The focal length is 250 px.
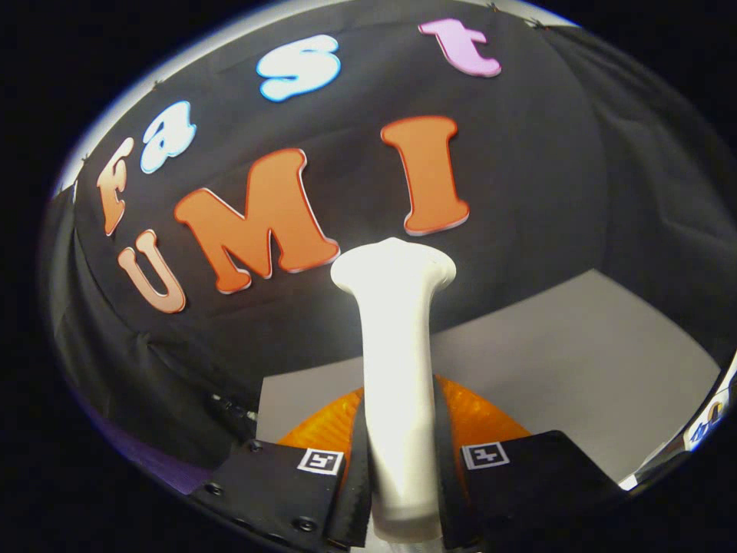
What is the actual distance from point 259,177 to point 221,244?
21.1 cm

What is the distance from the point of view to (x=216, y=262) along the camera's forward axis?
0.582 metres

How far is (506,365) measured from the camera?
21.5 cm

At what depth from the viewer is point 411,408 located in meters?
0.093

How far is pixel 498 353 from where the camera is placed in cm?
23.2

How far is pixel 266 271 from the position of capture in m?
0.596

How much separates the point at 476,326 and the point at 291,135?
532 mm

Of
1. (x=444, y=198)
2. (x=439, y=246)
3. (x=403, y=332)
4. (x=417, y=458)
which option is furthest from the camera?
(x=439, y=246)

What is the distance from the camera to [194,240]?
1.770ft

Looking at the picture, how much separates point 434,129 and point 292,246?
0.434 metres

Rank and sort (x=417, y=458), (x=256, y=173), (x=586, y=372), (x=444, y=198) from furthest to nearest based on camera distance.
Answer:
1. (x=444, y=198)
2. (x=256, y=173)
3. (x=586, y=372)
4. (x=417, y=458)

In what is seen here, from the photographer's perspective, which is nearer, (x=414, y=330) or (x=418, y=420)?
(x=418, y=420)

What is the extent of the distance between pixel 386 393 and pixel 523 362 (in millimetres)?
191

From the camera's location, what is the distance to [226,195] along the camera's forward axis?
1.574 feet

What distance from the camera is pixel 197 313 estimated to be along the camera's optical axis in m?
0.688

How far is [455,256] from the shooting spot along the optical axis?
0.606 metres

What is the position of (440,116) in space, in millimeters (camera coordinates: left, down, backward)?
(-137, -401, -422)

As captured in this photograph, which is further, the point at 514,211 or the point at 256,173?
the point at 514,211

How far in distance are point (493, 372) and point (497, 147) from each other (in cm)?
54.5

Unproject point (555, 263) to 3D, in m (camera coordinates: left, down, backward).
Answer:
(-0.563, -0.052, -0.612)

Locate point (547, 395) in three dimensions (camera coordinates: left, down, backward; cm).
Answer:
(-16.3, 12.8, -16.5)

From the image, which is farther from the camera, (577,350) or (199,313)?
(199,313)

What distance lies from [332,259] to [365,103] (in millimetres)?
419
